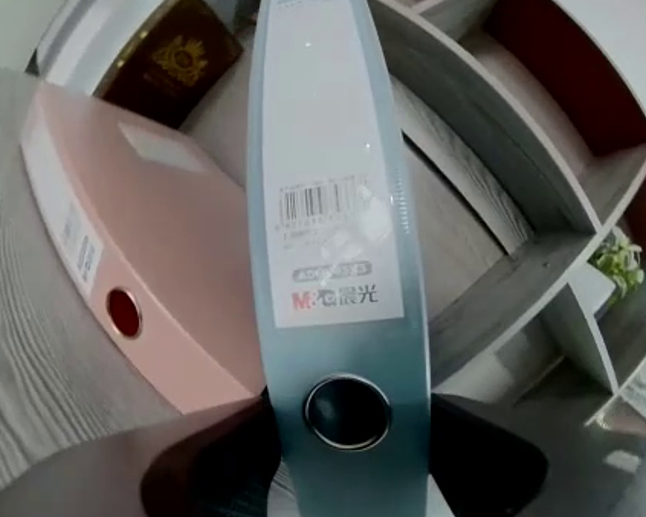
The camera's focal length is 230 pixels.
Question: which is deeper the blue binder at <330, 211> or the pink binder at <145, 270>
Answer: It would be the pink binder.

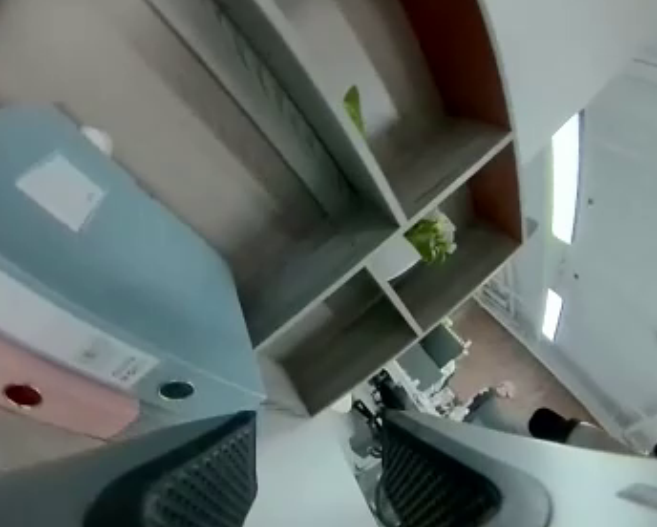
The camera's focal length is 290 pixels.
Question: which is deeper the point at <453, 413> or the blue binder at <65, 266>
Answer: It would be the point at <453, 413>.

